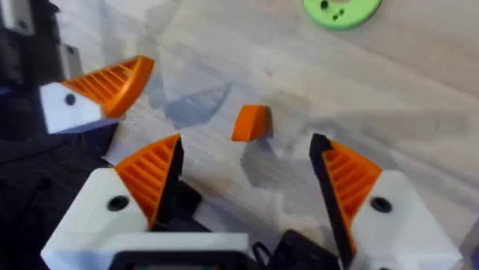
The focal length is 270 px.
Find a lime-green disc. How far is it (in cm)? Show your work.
Pixel: (337, 15)
Edge pixels: (309, 14), (372, 14)
Size in pixels = 372 - 309 = 63 px
Real size ~ 7.0 cm
Depth = focal length * real size / size in pixels = 270 * 7.0 / 63 = 30.0 cm
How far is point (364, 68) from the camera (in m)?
0.326
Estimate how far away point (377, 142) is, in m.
0.327
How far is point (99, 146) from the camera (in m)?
0.429
